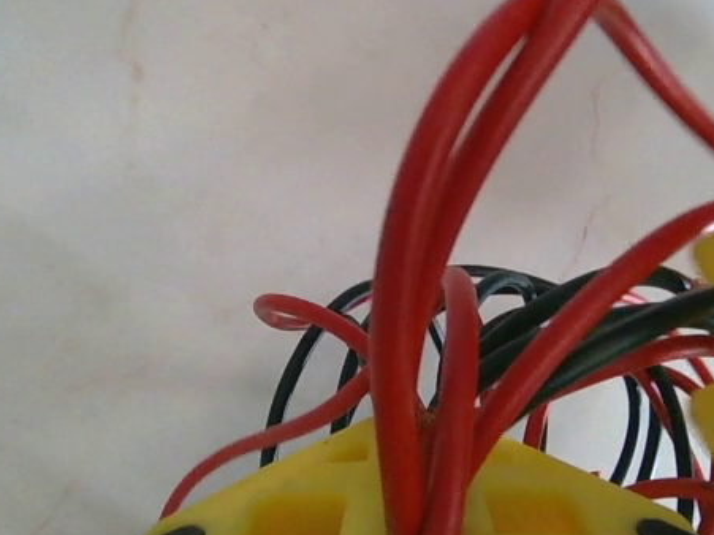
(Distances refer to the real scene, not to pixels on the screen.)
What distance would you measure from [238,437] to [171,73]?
0.11m

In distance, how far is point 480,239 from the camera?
0.661ft

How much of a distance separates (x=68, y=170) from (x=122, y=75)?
3.4 centimetres

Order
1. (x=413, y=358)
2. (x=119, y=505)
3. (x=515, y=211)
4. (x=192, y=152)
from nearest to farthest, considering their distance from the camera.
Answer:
(x=413, y=358) → (x=119, y=505) → (x=192, y=152) → (x=515, y=211)

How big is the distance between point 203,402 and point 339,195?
0.236 feet

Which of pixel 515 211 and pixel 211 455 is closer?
pixel 211 455

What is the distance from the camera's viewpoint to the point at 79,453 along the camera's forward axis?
160 mm

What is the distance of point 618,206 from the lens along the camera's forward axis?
0.716 ft

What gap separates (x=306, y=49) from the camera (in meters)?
0.21

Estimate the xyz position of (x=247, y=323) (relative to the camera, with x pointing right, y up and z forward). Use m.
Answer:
(-0.030, -0.015, 0.178)

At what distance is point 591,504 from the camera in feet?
0.22

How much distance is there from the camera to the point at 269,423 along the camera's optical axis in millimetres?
168

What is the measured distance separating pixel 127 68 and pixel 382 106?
3.13 inches

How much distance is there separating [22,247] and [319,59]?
10.5 centimetres

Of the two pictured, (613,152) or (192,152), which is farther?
(613,152)

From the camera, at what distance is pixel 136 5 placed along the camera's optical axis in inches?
7.72

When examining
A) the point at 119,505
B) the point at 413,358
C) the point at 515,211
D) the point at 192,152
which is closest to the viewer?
the point at 413,358

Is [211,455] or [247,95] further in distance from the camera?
[247,95]

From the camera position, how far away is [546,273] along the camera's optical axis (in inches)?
8.02

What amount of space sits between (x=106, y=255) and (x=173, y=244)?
0.02 metres

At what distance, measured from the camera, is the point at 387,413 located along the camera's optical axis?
5.7cm

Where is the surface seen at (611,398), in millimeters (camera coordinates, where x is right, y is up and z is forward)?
(82, -42, 196)

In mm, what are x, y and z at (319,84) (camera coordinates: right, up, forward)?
(-12, 60, 203)
